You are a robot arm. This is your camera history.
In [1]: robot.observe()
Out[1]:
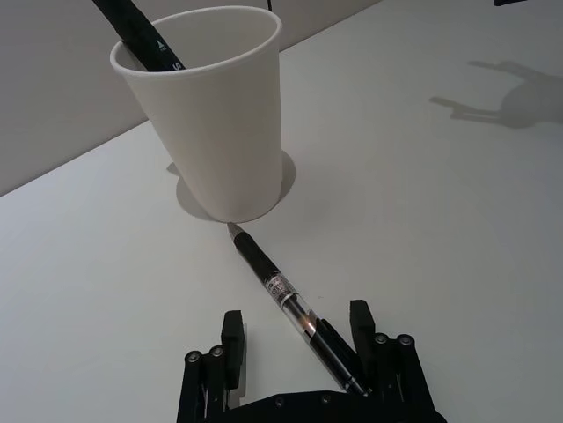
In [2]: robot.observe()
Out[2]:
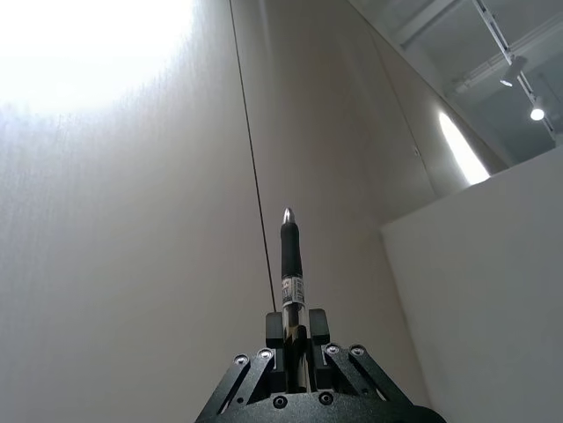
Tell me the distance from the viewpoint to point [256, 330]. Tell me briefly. It's 50.8 centimetres away.
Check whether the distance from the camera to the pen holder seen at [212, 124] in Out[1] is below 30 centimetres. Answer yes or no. Yes.
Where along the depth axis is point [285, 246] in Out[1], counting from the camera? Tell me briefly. I'd say 21.1 centimetres.
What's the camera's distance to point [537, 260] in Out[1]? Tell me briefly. Approximately 18.5 centimetres.
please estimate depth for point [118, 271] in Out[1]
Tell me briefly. Estimated at 21.3 centimetres.
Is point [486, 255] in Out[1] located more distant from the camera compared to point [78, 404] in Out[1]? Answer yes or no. Yes.
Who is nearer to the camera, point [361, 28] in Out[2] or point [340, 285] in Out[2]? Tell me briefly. Pretty sure it's point [340, 285] in Out[2].
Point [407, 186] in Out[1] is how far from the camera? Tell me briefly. Roughly 23.5 centimetres from the viewpoint.
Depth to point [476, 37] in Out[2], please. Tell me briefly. That's 302.1 centimetres.
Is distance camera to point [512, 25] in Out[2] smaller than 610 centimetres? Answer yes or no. Yes.
